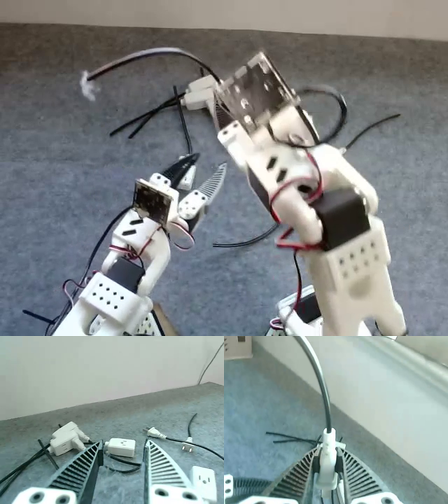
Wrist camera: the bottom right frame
<question>Determine whether the white two-prong plug at <326, 462> is located at a distance greater than 8 inches from the camera. Reply YES or NO.</question>
<answer>NO.</answer>
<question>how far away is the white two-prong plug at <326, 462> from point <353, 461></question>
<answer>From point <353, 461> to the white two-prong plug at <326, 462> it is 0.8 inches.</answer>
<question>For this photo, is point <353, 461> or point <366, 397> closer to the camera?</question>
<answer>For point <353, 461> versus point <366, 397>, closer to the camera is point <353, 461>.</answer>
